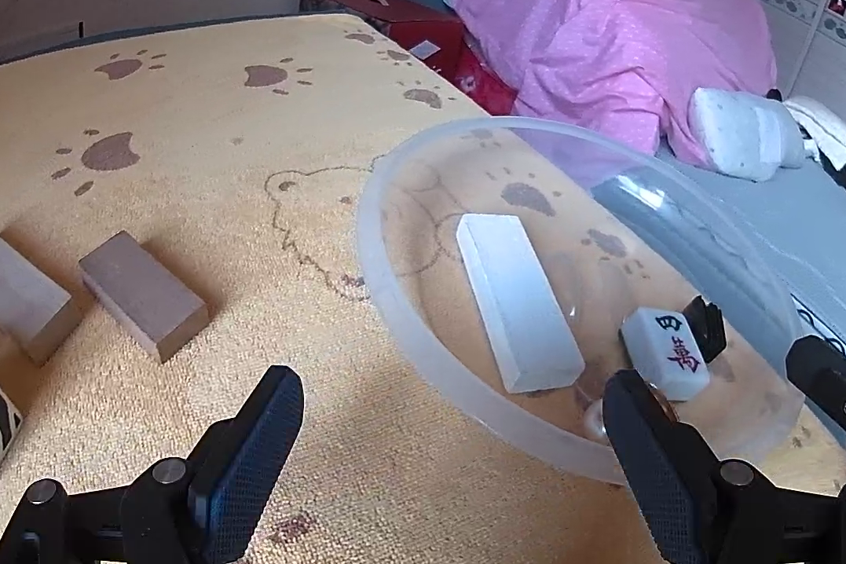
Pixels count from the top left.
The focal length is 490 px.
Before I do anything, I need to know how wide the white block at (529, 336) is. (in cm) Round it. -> 3 centimetres
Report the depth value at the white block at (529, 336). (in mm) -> 186 millimetres
